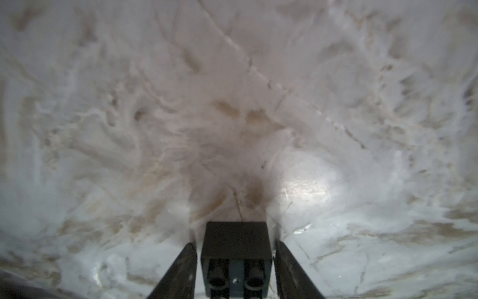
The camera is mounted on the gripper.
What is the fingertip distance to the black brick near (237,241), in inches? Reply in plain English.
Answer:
It measures 0.8 inches.
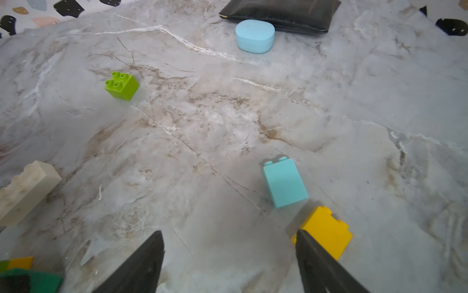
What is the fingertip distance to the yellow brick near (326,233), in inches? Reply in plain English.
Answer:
It measures 3.8 inches.
